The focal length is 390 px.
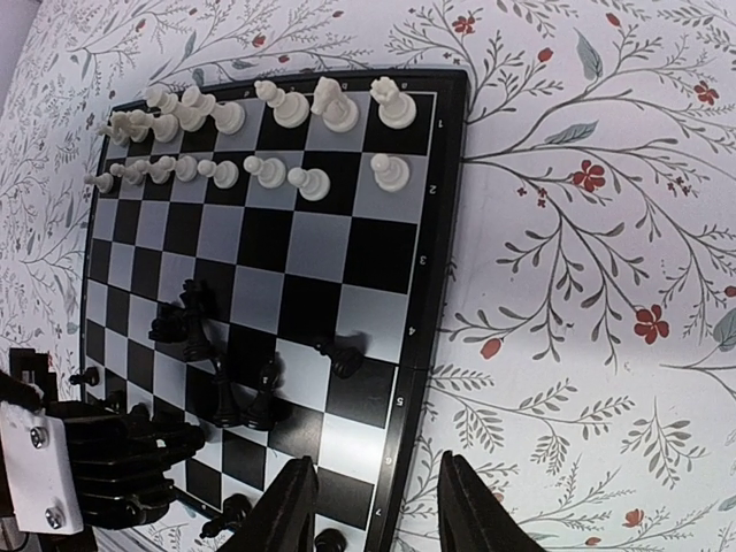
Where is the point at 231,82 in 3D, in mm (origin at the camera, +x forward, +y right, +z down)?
(232, -93, -129)

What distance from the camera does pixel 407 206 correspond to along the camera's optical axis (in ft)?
0.570

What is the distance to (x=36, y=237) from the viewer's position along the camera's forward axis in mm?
329

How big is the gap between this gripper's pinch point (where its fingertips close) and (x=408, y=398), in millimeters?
79

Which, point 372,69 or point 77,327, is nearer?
point 372,69

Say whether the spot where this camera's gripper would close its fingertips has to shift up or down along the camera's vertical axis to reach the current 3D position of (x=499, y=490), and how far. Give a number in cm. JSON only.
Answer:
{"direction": "down", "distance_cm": 5.7}

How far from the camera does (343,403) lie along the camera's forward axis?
0.596 feet

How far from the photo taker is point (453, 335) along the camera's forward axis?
0.596 feet

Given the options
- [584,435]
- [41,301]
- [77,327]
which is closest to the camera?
[584,435]

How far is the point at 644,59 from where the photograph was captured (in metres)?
0.149

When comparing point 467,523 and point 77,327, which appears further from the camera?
point 77,327

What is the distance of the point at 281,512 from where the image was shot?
68mm

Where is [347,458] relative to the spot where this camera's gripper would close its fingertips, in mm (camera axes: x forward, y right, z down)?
(87, -12, 39)

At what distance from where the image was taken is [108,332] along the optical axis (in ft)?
0.805

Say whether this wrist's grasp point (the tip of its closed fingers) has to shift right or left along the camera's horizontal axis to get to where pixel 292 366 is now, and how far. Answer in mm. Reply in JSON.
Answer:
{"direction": "left", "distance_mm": 40}

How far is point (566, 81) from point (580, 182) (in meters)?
0.054

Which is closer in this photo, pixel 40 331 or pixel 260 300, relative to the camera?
pixel 260 300

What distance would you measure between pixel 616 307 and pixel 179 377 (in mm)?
244

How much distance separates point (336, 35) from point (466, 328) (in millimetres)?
184

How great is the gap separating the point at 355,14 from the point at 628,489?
30.5 cm

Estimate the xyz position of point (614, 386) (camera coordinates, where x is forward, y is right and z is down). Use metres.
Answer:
(0.155, 0.115, 0.053)

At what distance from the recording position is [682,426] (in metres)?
0.141

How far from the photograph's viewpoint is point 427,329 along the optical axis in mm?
170

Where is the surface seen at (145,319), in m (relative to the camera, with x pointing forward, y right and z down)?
(0.229, -0.148, 0.030)

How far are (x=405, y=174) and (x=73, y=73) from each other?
1.430 feet

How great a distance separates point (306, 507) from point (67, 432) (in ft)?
0.244

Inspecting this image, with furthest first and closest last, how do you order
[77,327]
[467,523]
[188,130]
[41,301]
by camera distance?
[41,301] → [77,327] → [188,130] → [467,523]
